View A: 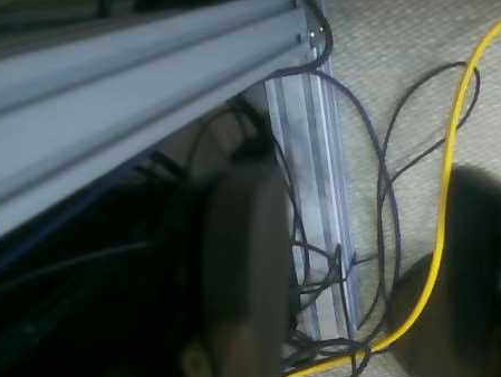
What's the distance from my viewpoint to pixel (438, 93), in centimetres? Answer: 56.8 cm
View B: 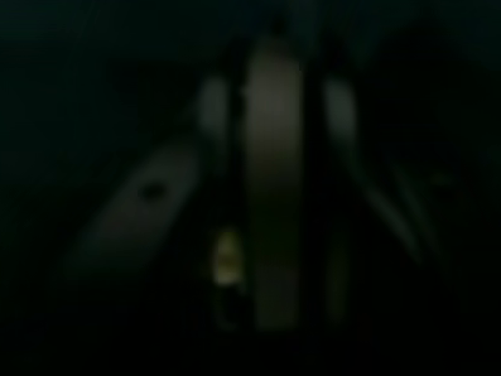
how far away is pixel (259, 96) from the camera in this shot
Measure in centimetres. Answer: 9.9 cm
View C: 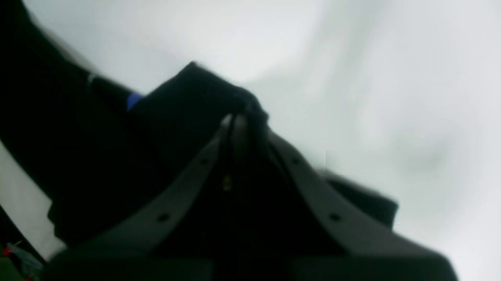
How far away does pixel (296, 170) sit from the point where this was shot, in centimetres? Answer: 8.0 cm
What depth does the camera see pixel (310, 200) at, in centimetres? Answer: 6.5 cm
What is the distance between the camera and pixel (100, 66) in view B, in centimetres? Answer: 16.4 cm
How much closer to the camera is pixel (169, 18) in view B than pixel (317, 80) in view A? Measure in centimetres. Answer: 44.3 cm
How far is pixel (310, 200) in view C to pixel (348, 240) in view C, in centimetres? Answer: 1.6 cm
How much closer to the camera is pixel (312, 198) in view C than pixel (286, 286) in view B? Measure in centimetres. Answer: 3.5 cm
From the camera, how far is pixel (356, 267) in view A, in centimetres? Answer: 67.4 cm
